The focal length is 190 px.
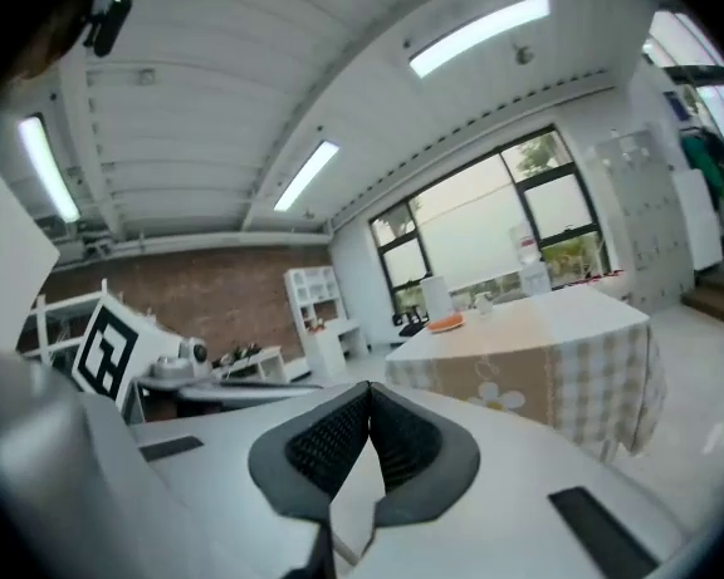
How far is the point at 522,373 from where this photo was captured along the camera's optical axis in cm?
36.4

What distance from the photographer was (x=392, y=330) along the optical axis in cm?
348.2

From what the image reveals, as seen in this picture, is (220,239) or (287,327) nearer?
(220,239)

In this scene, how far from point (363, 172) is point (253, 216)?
6.021 ft

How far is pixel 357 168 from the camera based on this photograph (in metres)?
2.587

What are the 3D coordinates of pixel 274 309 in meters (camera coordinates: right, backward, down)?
(-1.551, -3.209, 0.353)

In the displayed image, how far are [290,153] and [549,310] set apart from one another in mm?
2696

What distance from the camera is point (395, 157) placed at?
2.502 metres

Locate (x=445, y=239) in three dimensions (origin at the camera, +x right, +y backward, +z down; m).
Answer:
(1.365, -2.890, -0.833)

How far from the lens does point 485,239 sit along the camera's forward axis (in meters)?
2.458

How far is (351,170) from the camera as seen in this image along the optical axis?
2586mm

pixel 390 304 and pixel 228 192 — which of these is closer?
pixel 228 192

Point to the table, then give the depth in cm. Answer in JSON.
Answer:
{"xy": [536, 353], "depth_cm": 34.2}

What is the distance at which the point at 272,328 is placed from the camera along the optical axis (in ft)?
10.146

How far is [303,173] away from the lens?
1.890m

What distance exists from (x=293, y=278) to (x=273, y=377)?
171.4 centimetres

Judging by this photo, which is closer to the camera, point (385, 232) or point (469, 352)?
point (469, 352)

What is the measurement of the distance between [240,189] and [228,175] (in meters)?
0.326
